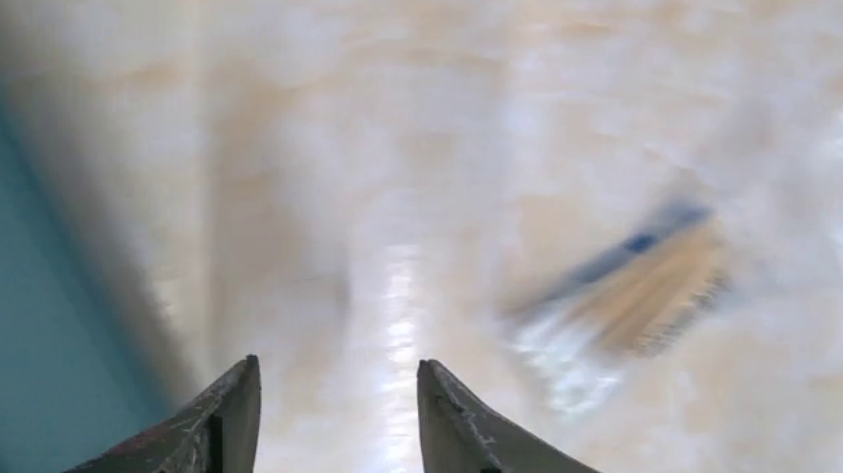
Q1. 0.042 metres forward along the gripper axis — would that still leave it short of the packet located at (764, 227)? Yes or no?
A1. Yes

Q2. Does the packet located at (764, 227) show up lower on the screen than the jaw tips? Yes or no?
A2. No

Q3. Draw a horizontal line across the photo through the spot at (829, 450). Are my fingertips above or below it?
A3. Above

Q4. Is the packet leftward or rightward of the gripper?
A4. Right

